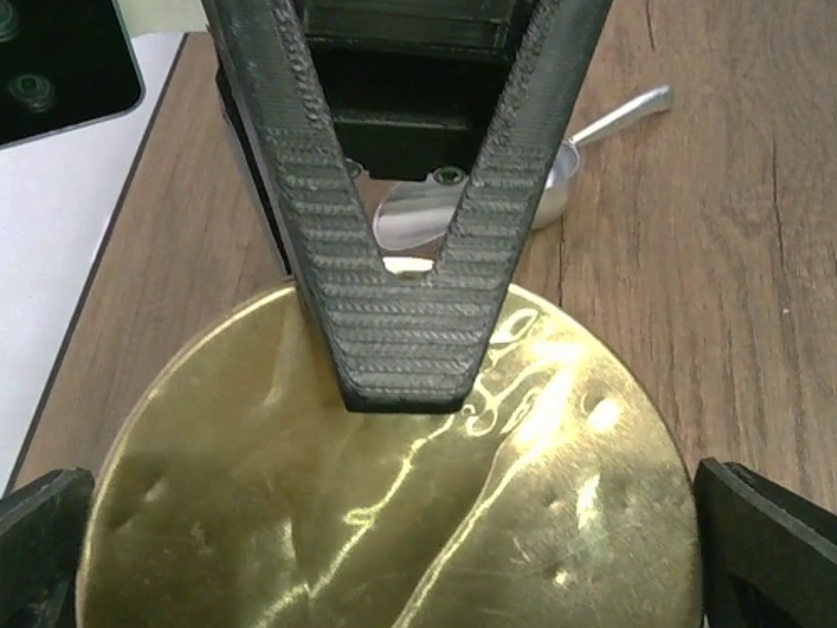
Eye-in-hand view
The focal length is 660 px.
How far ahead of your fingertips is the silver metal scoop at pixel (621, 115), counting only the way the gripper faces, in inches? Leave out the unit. 11.3
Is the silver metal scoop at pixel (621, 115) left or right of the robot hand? right
